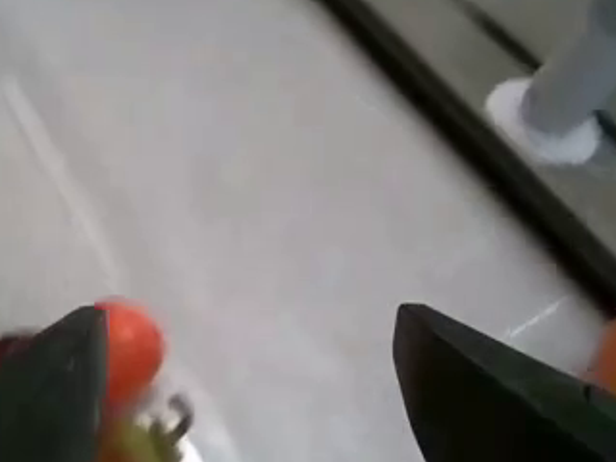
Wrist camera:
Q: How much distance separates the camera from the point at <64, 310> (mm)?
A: 284 mm.
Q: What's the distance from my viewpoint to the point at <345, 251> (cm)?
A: 34.4 cm.
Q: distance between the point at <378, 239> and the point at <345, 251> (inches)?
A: 0.9 in.
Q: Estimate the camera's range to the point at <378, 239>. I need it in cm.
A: 35.5 cm.
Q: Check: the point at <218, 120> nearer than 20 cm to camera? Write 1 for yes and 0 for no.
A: 0
